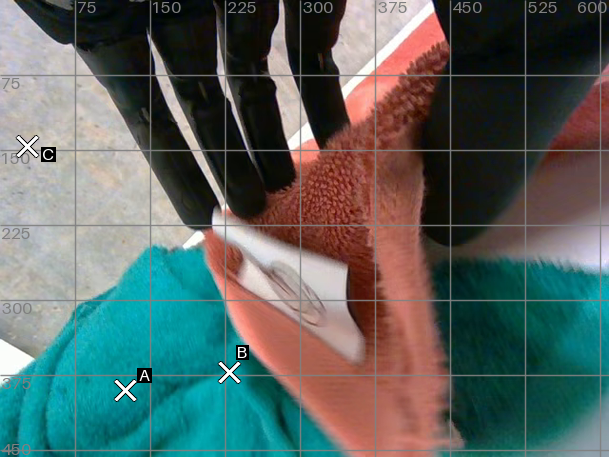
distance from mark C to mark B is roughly 47.5 cm
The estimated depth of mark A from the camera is 20.7 cm.
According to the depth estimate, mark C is 48.2 cm from the camera.
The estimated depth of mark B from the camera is 18.5 cm.
